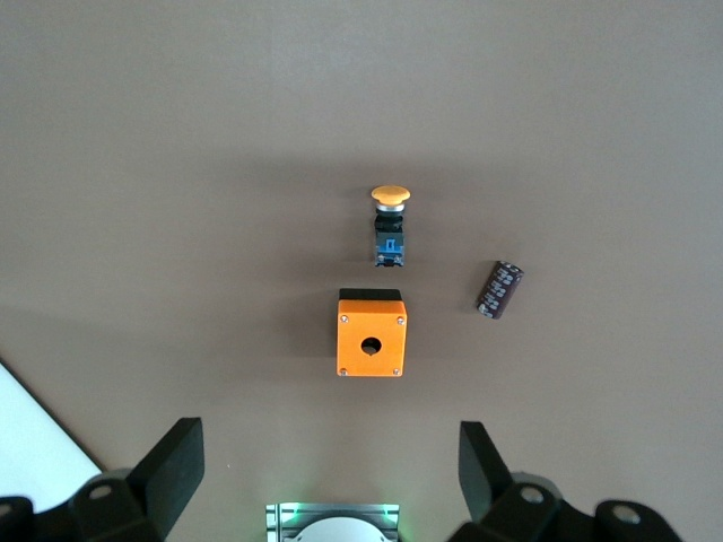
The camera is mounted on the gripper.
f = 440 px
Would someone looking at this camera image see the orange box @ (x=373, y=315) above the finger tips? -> yes
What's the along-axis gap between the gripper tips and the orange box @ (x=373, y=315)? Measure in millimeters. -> 286 mm
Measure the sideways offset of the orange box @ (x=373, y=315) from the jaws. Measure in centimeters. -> 2.3 cm right
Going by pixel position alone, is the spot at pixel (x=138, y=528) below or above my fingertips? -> below
